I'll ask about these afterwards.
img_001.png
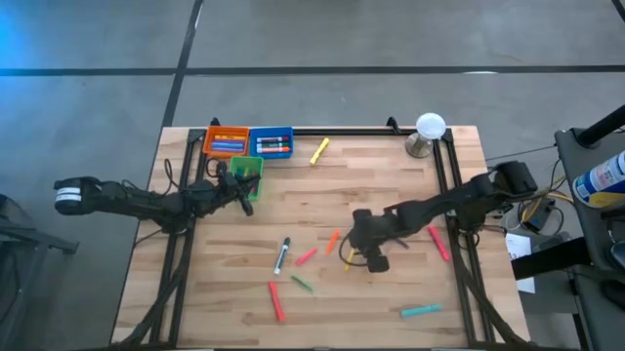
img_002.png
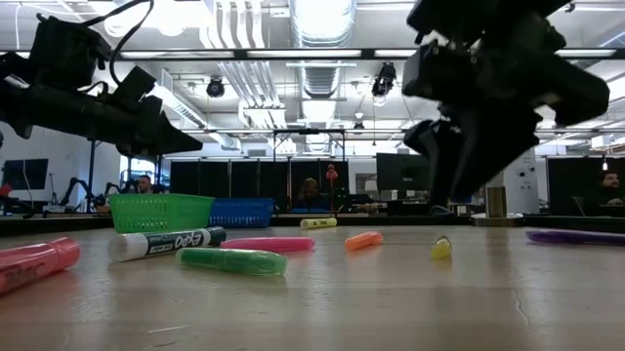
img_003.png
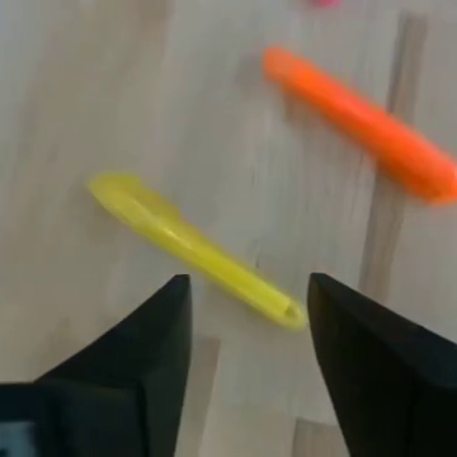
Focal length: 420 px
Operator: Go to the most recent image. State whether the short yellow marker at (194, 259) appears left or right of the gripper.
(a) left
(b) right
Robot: a
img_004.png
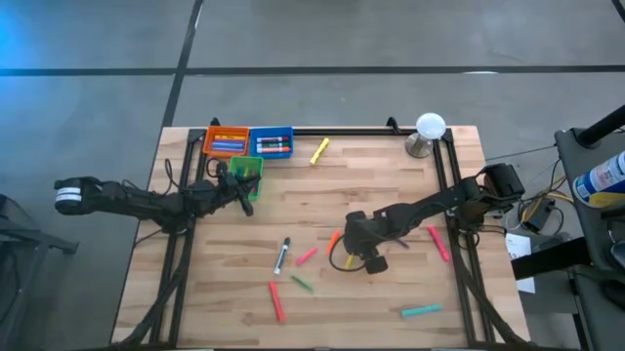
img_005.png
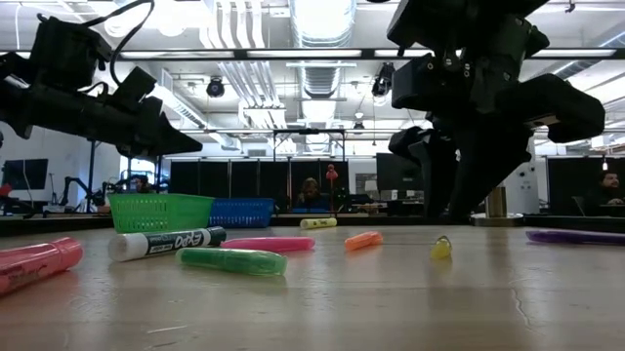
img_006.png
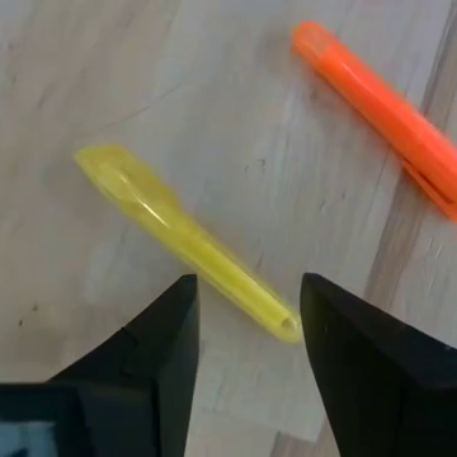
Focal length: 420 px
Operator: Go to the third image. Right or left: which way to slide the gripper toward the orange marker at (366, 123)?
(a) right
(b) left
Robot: a
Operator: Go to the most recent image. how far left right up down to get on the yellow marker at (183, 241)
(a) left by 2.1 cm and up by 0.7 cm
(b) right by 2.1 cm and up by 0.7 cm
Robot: a
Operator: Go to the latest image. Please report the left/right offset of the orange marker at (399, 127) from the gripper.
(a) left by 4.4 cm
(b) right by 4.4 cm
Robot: b
